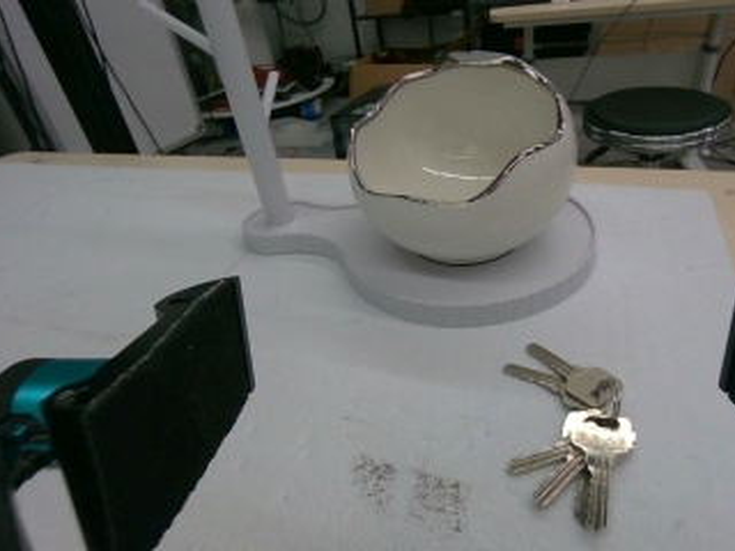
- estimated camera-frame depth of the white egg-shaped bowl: 34.3 cm
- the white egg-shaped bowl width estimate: 12.4 cm
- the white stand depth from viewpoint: 28.7 cm
